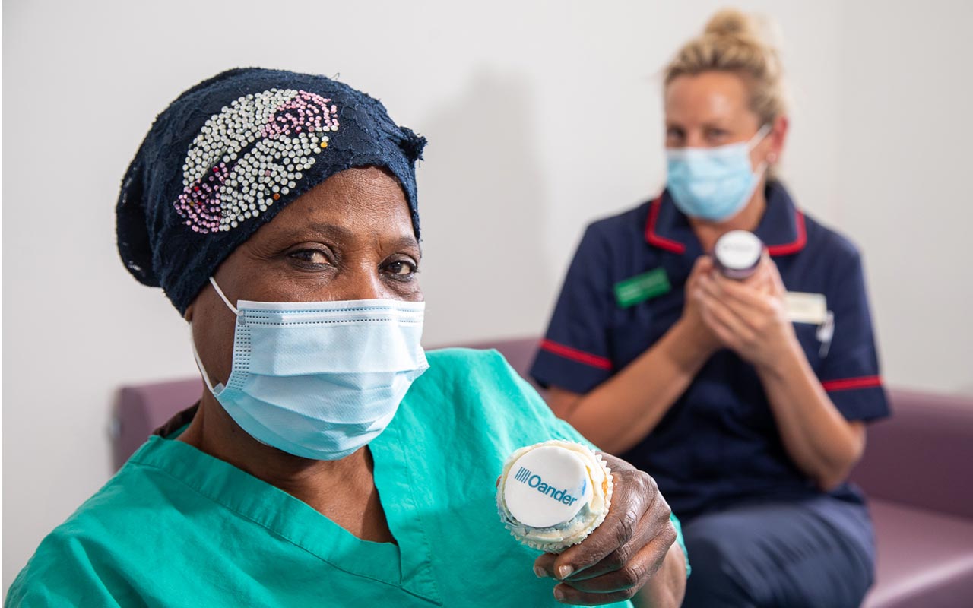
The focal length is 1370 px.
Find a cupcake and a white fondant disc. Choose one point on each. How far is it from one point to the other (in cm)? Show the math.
Cupcake: pixel (553, 494), depth ≈ 91.2 cm
White fondant disc: pixel (547, 486), depth ≈ 91.6 cm
Difference across the image ≈ 0.6 cm
Depth difference = 91.6 - 91.2 = 0.4 cm
Total distance = √(difference across the image² + depth difference²) = √(0.6² + 0.4²) = 0.7 cm
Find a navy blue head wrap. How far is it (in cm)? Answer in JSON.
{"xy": [244, 167], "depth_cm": 98.1}
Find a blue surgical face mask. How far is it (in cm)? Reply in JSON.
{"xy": [319, 372], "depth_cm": 98.1}
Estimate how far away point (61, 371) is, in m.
1.42
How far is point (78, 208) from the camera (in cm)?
141.2
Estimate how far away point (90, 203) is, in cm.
142.1
